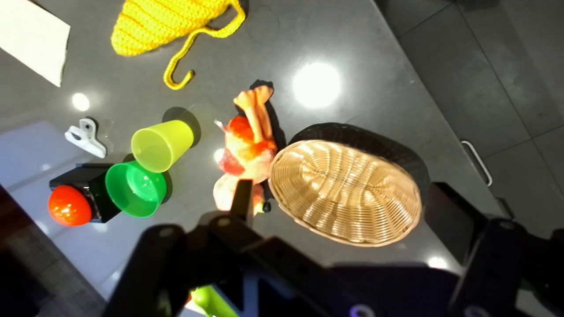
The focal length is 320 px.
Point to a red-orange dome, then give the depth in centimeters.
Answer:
[75, 202], 60.3 centimeters

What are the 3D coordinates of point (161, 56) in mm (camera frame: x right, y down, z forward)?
(-201, -169, 534)

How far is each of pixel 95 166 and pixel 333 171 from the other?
1.637ft

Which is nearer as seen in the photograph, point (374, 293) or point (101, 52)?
point (374, 293)

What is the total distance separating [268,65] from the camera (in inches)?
19.14

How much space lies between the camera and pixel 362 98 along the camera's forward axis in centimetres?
46.4

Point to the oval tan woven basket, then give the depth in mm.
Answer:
(343, 193), 527 mm

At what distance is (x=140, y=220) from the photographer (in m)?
0.710

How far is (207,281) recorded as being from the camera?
0.114m

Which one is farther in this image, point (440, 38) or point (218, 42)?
point (440, 38)

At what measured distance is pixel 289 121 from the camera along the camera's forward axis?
1.675 feet

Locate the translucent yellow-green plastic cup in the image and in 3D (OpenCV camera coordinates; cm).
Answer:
(161,145), at (-20.6, -2.2, 54.7)

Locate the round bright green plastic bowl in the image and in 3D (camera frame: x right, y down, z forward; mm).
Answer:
[132, 196], at (-307, 77, 659)

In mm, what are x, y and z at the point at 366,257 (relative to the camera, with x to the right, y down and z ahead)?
(150, 179, 582)

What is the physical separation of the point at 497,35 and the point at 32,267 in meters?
3.530

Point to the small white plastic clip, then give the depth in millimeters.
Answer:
(86, 140), 626 millimeters

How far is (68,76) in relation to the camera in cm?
60.5

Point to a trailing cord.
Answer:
(221, 33)

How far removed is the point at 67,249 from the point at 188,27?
0.703m

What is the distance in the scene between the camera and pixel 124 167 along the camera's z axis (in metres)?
0.609

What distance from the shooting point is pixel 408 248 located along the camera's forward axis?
1.795 ft

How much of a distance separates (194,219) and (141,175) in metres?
0.135

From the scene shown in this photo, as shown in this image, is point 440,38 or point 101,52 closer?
point 101,52
